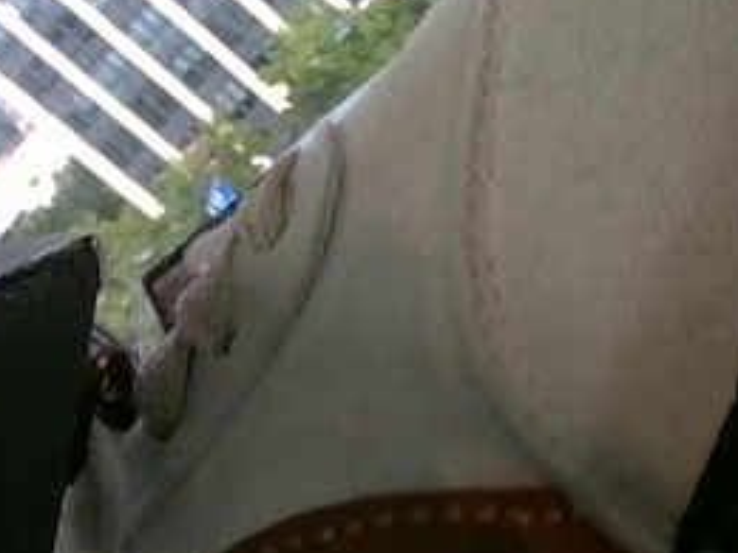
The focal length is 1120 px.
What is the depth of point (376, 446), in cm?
8.1
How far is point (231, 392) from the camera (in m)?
0.09
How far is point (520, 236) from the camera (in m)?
0.08
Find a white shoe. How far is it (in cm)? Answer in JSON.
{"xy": [435, 395], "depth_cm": 8.0}
